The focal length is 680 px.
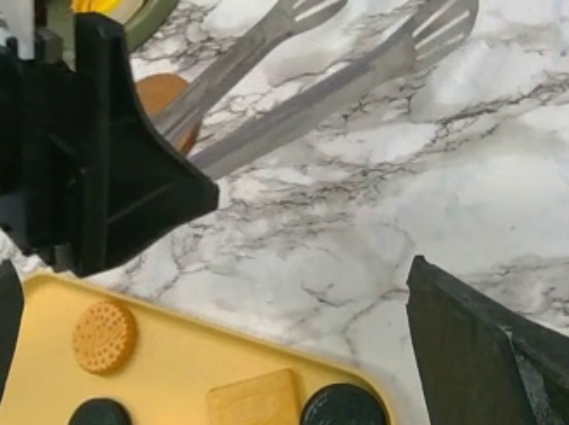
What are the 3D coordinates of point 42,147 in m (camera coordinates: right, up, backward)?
(-0.086, 0.023, -0.234)

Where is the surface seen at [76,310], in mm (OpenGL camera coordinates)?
(-147, -69, -474)

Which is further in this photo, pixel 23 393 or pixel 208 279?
pixel 23 393

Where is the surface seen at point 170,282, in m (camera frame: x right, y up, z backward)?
(-0.077, -0.047, -0.452)

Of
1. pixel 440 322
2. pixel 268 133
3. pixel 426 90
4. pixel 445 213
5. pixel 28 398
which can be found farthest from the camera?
pixel 28 398

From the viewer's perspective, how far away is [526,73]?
0.396 metres

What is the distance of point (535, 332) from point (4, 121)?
7.58 inches

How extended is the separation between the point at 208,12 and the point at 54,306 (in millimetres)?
253

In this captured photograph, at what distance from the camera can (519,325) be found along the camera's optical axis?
10.8cm

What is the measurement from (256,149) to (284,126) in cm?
1.9

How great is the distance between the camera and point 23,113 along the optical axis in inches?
8.87

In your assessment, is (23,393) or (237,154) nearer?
(237,154)

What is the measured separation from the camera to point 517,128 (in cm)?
38.6

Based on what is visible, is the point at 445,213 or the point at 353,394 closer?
the point at 353,394

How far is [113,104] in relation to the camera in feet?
0.790

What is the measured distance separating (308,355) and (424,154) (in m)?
0.135

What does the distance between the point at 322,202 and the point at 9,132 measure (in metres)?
0.226

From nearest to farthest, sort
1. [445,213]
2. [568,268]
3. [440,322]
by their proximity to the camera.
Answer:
[440,322] < [568,268] < [445,213]

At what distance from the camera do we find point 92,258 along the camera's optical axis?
25.9 cm

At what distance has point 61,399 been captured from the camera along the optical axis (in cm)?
45.2

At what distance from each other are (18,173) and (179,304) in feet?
0.715

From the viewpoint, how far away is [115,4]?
534 mm

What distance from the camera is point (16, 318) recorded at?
14.4 centimetres
